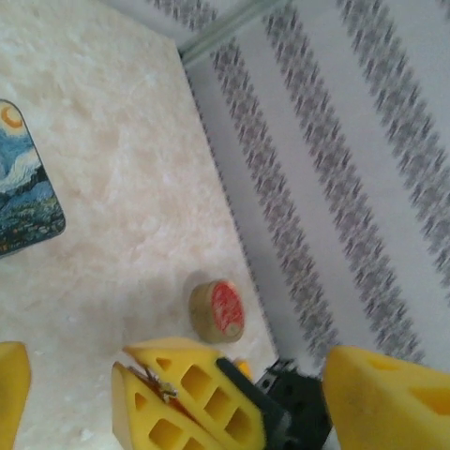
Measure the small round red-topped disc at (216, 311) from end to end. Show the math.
Physical size ~ 9.2 cm
Edges: (211, 281), (222, 343)
Size in pixels = sqrt((222 - 211)**2 + (343 - 281)**2) = 63 px
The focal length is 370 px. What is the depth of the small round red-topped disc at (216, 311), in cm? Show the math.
Distance = focal length * physical size / size in pixels = 370 * 9.2 / 63 = 54.0 cm
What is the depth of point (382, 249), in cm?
67.3
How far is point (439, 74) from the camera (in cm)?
60.2
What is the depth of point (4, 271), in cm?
35.5
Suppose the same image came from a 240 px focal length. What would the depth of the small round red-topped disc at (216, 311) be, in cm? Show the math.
Distance = focal length * physical size / size in pixels = 240 * 9.2 / 63 = 35.0 cm
